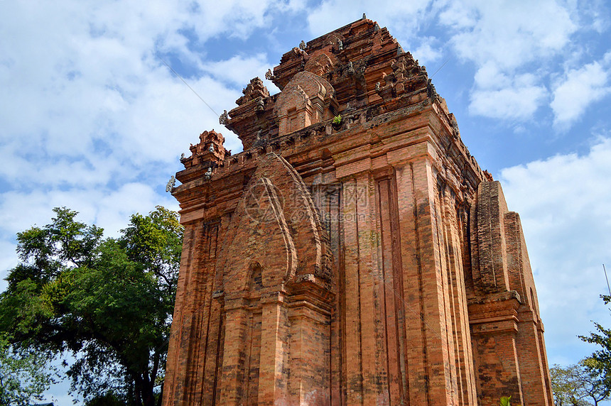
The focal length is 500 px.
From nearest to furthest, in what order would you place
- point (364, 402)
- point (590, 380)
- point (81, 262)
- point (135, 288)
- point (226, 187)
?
point (364, 402) < point (226, 187) < point (135, 288) < point (81, 262) < point (590, 380)

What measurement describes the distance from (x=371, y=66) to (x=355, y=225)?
7400mm

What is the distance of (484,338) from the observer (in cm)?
1288

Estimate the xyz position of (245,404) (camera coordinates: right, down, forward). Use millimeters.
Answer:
(-1300, 4377, 10844)

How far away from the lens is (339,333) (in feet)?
36.9

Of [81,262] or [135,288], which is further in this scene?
[81,262]

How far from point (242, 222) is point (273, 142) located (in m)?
3.34

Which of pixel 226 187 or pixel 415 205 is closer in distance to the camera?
pixel 415 205

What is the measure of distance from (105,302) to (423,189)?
48.8 feet

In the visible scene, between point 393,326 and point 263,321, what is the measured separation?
2810mm

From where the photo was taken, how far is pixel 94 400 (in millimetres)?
23219

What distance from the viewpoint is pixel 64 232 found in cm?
2531

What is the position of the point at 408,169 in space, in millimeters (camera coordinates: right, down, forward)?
(2427, -798, 11836)

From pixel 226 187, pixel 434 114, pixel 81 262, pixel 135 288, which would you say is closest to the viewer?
pixel 434 114

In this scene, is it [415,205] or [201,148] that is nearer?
[415,205]

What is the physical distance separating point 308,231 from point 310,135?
11.0 ft

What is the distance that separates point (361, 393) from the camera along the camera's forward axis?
1035cm

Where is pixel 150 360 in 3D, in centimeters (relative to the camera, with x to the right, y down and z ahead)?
(-687, 699, 2225)

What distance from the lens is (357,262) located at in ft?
38.2

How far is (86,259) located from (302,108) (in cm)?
1557

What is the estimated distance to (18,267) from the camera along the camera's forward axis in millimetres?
24938

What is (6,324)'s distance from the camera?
2142 centimetres

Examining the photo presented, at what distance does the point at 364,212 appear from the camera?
39.5 ft
